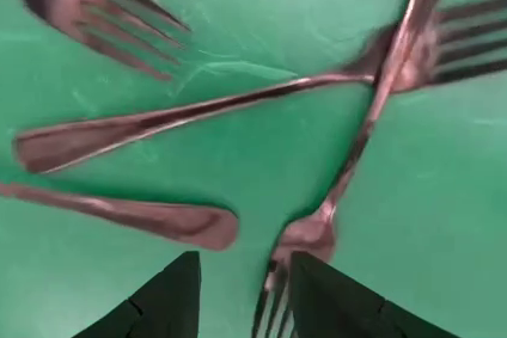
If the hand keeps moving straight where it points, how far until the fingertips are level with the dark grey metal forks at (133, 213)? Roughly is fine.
About 7 cm

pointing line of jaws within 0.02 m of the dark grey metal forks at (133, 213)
No

